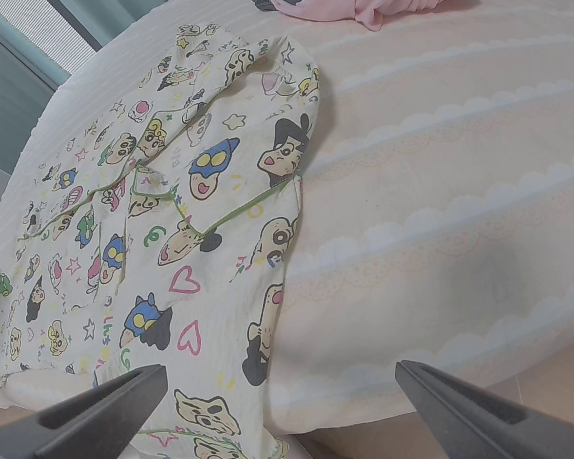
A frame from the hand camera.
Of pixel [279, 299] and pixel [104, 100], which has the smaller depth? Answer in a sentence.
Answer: Comparing how far pixel [279, 299] and pixel [104, 100] are from the camera, the nearer is pixel [279, 299].
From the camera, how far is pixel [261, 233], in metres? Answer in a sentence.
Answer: The picture puts pixel [261, 233] at a depth of 0.17 meters.
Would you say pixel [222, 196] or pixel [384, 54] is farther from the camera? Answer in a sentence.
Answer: Of pixel [222, 196] and pixel [384, 54], the one farther from the camera is pixel [384, 54].
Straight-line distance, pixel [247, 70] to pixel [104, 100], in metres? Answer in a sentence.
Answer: The distance separating pixel [247, 70] and pixel [104, 100] is roughly 0.42 meters.
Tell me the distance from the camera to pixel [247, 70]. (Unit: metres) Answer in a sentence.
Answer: In this image, the depth of pixel [247, 70] is roughly 0.25 meters.
